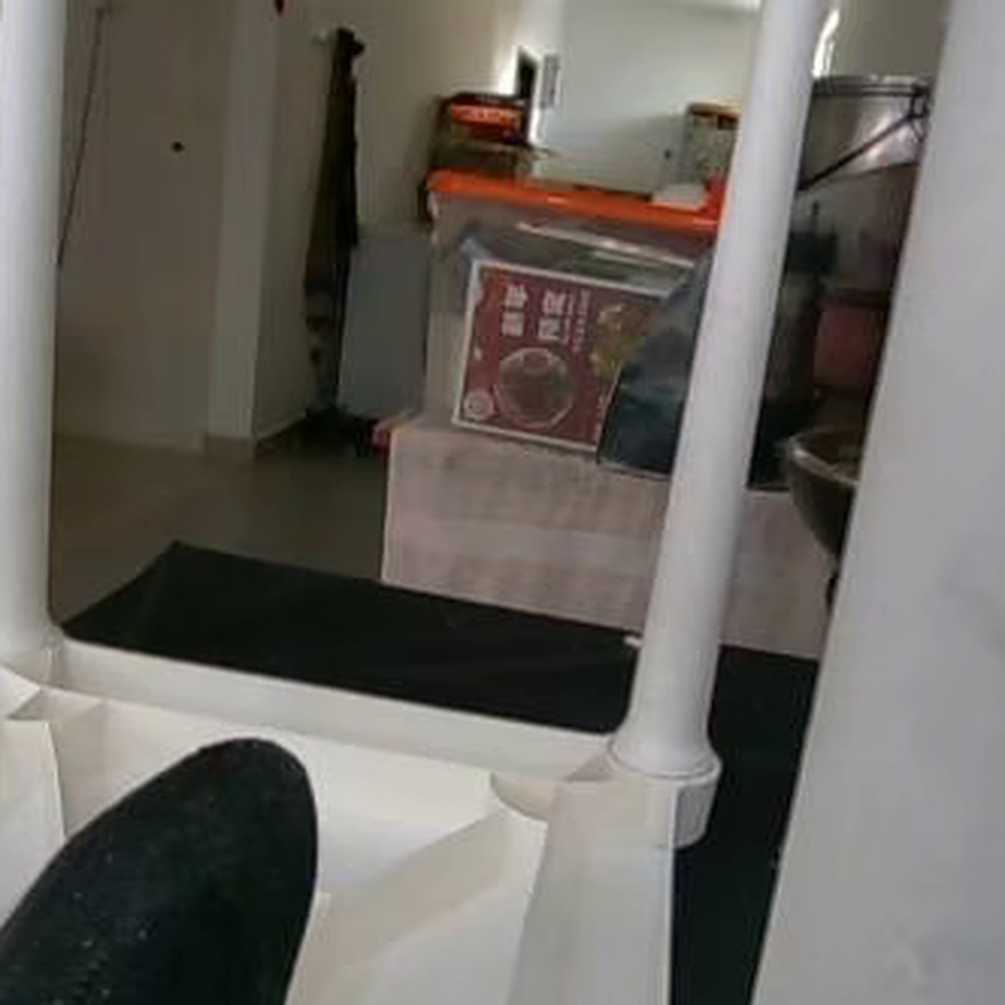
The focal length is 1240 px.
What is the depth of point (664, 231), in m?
1.293
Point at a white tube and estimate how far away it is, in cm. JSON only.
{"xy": [7, 616], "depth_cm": 58.1}
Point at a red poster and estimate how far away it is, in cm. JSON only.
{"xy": [552, 337], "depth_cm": 133.6}
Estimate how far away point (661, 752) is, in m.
0.530
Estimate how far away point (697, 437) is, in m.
0.501
